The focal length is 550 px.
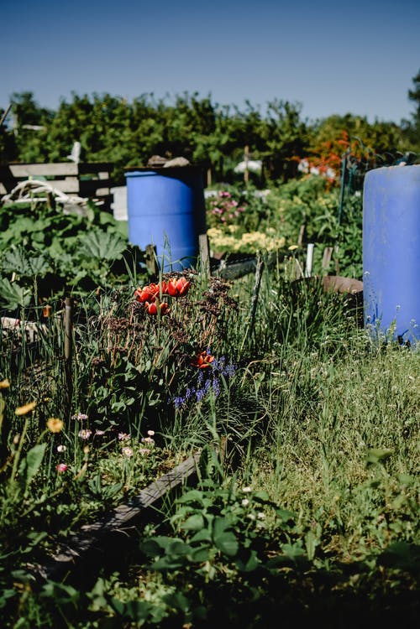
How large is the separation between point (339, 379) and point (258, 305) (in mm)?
824

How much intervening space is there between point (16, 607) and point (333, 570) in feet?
2.98

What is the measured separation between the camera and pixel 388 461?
222 centimetres

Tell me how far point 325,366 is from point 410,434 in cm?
64

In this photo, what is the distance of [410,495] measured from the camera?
2.01 m

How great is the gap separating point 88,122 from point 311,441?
14.6 meters

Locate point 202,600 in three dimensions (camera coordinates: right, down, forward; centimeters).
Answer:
(-2, 80, 153)

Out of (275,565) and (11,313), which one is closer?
(275,565)

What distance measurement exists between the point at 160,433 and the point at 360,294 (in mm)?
2349

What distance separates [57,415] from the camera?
2.18m

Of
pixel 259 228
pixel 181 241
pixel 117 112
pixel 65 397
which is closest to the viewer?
pixel 65 397

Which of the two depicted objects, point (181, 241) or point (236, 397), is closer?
point (236, 397)

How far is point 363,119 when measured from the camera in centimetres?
1552

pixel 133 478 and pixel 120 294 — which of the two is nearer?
pixel 133 478

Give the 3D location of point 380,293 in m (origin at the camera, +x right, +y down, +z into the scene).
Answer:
(1.14, -0.14, 3.67)

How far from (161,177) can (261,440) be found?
3.29 m

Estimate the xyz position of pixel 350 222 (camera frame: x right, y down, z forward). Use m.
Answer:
(1.52, -1.00, 5.90)

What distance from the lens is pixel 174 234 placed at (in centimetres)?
521

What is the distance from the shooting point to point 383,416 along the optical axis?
245cm

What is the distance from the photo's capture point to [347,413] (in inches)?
97.2

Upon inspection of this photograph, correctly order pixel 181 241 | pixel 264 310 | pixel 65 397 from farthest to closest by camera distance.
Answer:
pixel 181 241, pixel 264 310, pixel 65 397

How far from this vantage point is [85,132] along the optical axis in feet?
47.8

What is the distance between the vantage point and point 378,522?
1.88m
